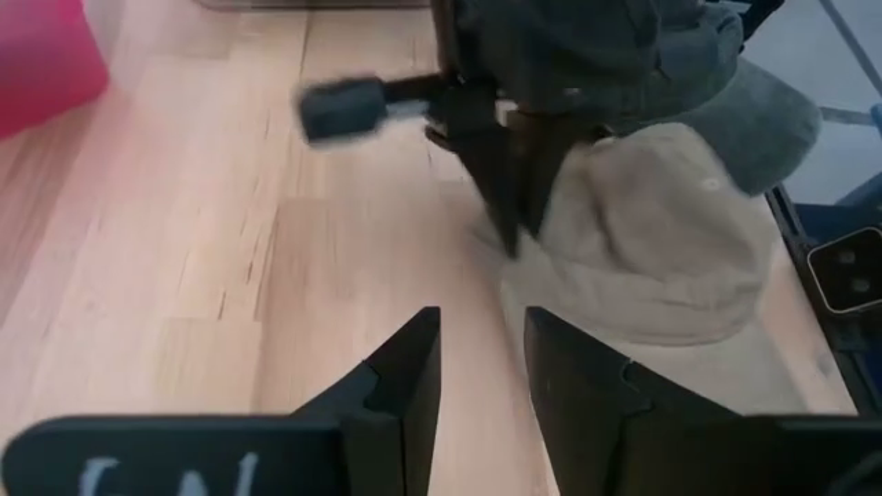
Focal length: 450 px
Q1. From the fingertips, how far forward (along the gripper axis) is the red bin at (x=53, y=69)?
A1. Roughly 6.2 in

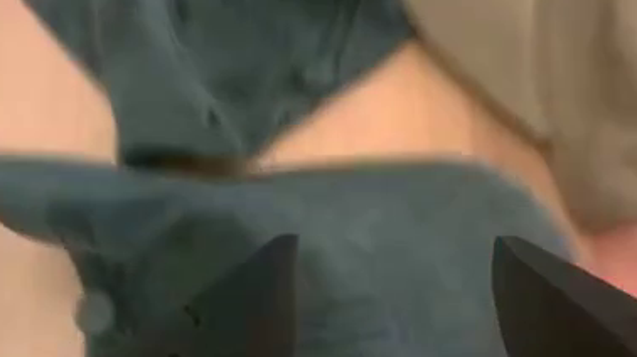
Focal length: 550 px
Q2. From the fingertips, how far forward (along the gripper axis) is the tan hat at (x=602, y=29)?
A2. Roughly 5.3 in

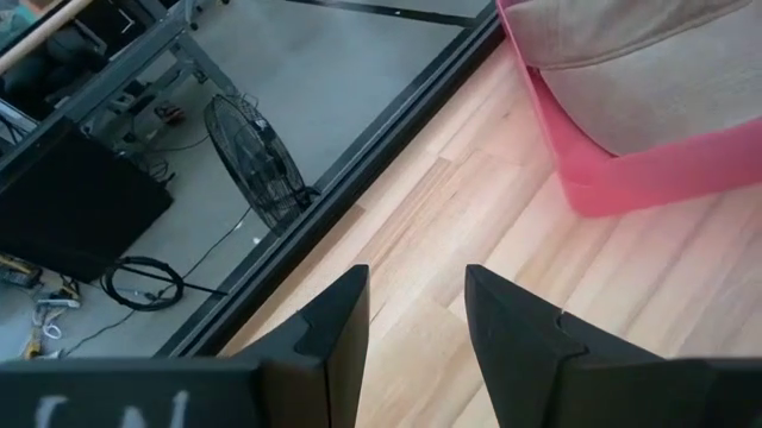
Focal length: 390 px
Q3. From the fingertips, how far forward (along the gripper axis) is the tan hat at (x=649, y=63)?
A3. Roughly 6.8 in

